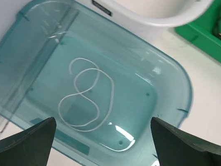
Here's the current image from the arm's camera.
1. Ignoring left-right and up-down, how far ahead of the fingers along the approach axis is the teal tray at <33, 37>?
23.7 centimeters
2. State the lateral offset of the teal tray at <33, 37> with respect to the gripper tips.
Left by 14.8 centimeters
